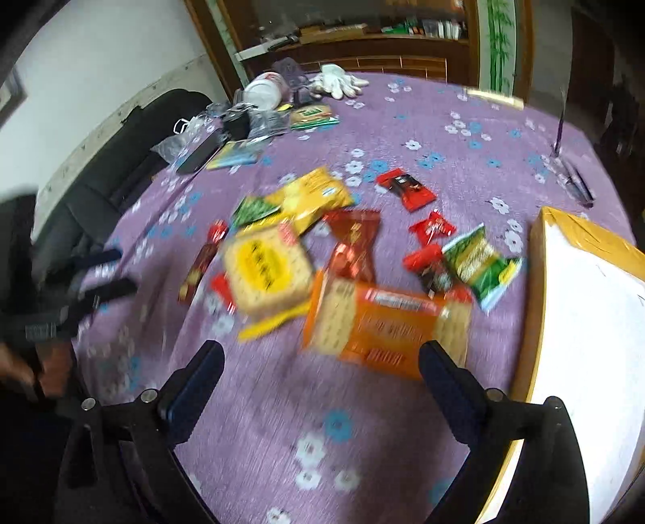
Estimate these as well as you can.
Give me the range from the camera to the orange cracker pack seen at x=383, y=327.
Approximately 6.4 inches.
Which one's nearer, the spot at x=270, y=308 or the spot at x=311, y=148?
That would be the spot at x=270, y=308.
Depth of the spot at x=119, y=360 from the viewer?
Estimated at 8.7 inches.
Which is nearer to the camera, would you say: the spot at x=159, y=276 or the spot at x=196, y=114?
The spot at x=159, y=276, it seems.
